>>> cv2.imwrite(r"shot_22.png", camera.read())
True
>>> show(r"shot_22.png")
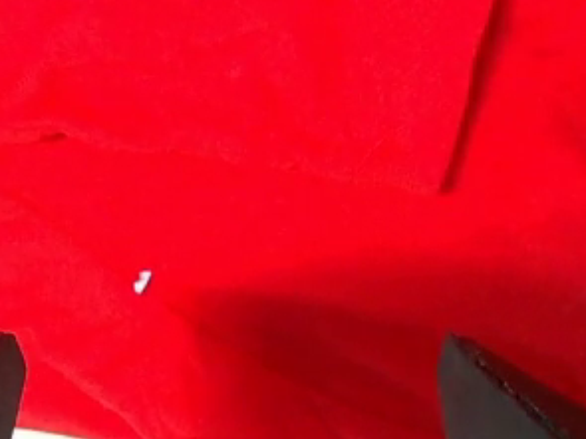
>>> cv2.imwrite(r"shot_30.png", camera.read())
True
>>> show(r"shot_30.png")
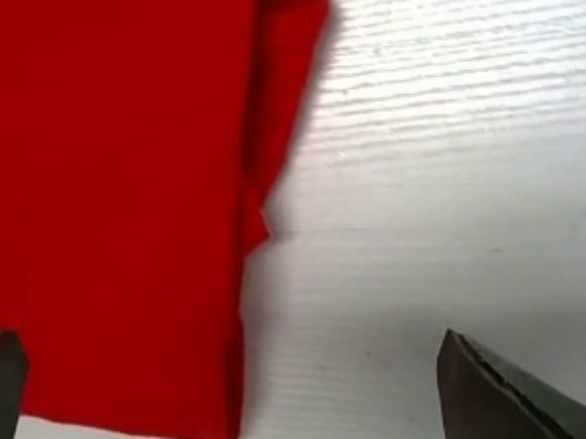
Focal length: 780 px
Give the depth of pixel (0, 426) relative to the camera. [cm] About 13.0 cm
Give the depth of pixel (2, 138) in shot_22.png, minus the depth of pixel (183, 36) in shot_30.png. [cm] -4.2 cm
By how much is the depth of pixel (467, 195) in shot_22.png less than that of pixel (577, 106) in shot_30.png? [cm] 8.4 cm
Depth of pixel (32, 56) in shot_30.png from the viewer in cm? About 28.0 cm
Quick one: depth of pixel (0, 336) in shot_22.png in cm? About 13.5 cm
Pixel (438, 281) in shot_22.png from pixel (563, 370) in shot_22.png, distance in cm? About 3.4 cm
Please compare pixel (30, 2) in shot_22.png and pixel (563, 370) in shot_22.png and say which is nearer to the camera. Pixel (563, 370) in shot_22.png
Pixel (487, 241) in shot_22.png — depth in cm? About 17.4 cm
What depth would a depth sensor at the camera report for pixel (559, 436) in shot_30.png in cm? About 9.4 cm
